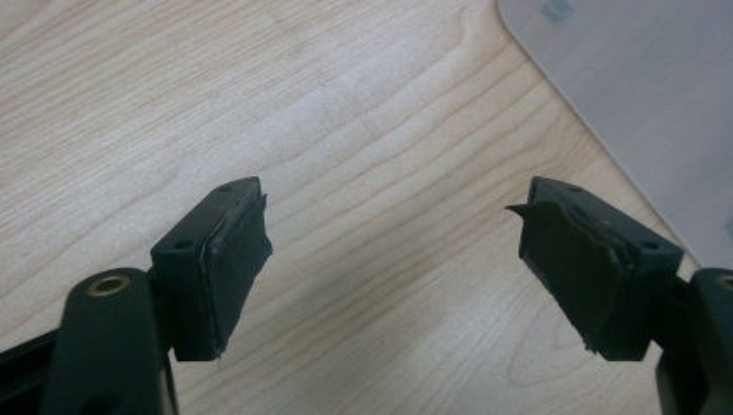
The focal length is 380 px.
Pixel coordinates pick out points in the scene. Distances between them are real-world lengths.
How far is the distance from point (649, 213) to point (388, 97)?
11.4cm

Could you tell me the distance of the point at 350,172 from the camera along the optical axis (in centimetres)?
14.2

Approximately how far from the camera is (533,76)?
0.157 meters

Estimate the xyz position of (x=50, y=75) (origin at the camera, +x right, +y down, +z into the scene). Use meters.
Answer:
(-0.119, -0.050, 0.140)

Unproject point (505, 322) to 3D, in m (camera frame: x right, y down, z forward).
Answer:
(0.050, 0.041, 0.135)

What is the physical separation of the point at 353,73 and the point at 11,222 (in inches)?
5.23

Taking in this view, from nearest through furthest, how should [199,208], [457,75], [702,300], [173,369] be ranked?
[702,300]
[199,208]
[173,369]
[457,75]

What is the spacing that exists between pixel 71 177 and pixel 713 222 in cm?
24.5

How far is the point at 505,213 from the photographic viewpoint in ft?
0.470

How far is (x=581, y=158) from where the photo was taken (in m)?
0.151

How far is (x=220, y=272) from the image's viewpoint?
0.075m

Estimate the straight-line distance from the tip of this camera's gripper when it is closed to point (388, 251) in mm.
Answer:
25

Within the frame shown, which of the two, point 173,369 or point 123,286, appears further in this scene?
point 173,369

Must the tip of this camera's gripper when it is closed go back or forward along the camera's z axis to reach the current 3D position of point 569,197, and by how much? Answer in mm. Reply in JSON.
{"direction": "back", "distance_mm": 27}

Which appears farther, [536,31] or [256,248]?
[536,31]

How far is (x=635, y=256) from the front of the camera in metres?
0.068

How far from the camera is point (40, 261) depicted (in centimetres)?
12.6

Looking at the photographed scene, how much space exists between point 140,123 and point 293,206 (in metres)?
0.065

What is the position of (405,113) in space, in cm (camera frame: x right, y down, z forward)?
(1.5, -3.7, 14.8)

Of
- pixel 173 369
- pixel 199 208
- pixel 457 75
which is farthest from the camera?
pixel 457 75

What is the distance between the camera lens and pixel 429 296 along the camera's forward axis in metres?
0.134

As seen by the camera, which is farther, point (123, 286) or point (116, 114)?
point (116, 114)

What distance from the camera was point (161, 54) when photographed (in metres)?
0.145

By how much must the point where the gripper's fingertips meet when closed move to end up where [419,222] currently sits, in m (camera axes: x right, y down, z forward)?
(0.010, -0.002, 0.026)

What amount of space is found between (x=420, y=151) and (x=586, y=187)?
6.8 cm

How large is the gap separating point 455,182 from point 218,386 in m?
0.110

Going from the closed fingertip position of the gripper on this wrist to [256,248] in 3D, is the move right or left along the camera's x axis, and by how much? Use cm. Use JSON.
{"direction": "left", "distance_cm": 3.7}
